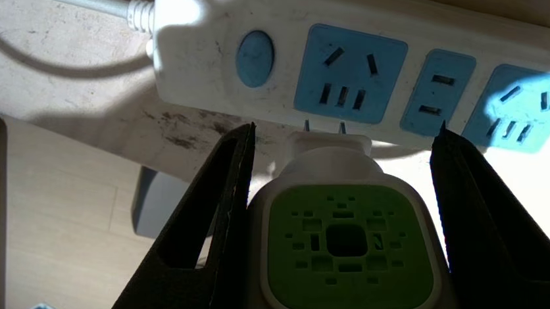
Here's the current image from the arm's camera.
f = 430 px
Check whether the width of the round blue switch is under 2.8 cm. Yes.
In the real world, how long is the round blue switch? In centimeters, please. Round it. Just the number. 2
